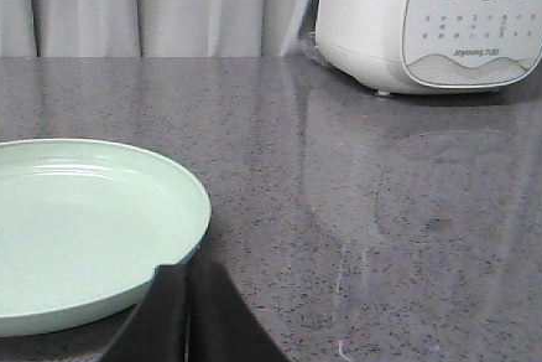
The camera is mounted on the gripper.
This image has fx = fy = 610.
Q: Is the white plate sitting left or right of the fingertips?
A: left
Q: How far does the hand have to reach forward to get level with the white plate? Use millimeters. A rough figure will do.
A: 211mm
